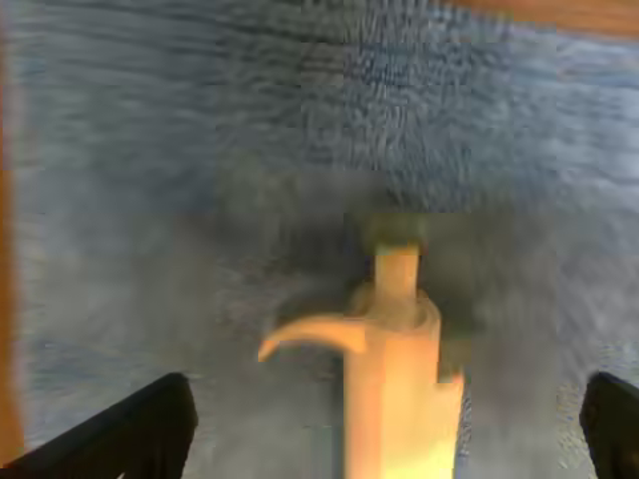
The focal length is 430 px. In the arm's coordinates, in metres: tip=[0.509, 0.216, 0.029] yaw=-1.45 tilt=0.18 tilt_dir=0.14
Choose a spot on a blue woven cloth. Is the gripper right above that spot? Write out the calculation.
Blue woven cloth: at (216, 119)
Where the gripper would land: (382, 360)
Error right in the image ≈ -0.045 m
Error up in the image ≈ 0.061 m
Image right, in the arm's axes = (cos(yaw), sin(yaw)) = (cos(-1.45), sin(-1.45)) = (0.121, -0.993)
Image up, in the arm's axes = (-sin(yaw), cos(yaw)) = (0.993, 0.121)
Move = error right × image right + error up × image up = -0.045 × (0.121, -0.993) + 0.061 × (0.993, 0.121) = (0.055, 0.052) m
Target = tip + move = (0.509, 0.216) + (0.055, 0.052) = (0.564, 0.268) m
Distance to move = √(0.055² + 0.052²) = 0.076 m
Lined up (within 0.02 m)? 0.076 ≥ 0.02, so no
